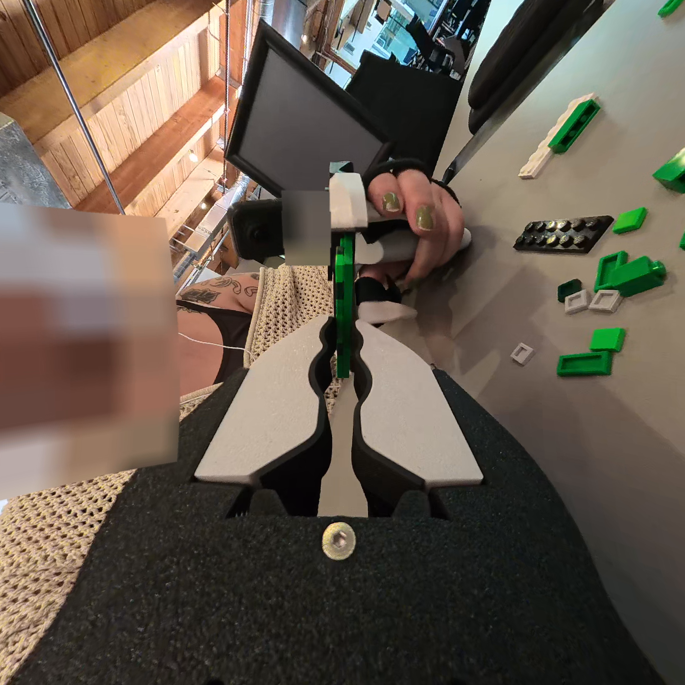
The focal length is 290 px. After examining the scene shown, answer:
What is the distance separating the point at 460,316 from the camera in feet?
0.630

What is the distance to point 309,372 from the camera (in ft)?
0.304

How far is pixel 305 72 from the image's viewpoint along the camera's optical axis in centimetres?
52.3

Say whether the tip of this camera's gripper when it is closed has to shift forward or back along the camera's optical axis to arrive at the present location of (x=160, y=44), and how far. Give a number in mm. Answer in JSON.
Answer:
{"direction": "forward", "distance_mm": 2790}

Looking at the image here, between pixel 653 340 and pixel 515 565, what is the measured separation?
0.089 metres

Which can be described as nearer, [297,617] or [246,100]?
[297,617]

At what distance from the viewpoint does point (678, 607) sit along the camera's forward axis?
63 mm

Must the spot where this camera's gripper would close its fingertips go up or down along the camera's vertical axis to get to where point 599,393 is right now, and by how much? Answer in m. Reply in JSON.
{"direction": "down", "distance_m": 0.027}

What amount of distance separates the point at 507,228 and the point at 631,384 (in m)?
0.135

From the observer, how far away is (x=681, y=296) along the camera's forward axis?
0.290ft

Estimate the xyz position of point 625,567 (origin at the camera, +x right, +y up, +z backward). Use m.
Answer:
(0.072, -0.057, -0.073)

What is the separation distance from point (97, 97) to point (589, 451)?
4.049 meters

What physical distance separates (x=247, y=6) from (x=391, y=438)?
587.7 cm

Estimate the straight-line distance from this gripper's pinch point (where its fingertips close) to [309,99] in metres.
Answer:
0.610

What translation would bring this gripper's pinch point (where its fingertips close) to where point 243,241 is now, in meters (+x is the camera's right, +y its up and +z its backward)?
(-0.081, 0.073, -0.091)

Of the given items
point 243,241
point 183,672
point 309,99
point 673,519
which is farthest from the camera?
point 309,99

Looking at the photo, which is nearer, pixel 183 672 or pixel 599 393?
pixel 183 672

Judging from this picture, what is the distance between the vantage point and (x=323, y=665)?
0.123 ft

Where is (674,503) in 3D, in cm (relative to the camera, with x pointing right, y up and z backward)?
(8.2, -4.0, -7.1)

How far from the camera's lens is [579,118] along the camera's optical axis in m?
0.164

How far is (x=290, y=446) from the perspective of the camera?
0.227 ft

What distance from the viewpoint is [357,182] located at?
0.132 metres

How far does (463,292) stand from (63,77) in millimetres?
3110

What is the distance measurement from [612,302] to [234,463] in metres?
0.133

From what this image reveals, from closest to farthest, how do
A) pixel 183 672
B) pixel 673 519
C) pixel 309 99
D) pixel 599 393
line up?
pixel 183 672, pixel 673 519, pixel 599 393, pixel 309 99

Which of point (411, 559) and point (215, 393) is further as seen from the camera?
point (215, 393)

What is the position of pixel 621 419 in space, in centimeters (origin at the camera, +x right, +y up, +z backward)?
(8.5, -2.4, -8.8)
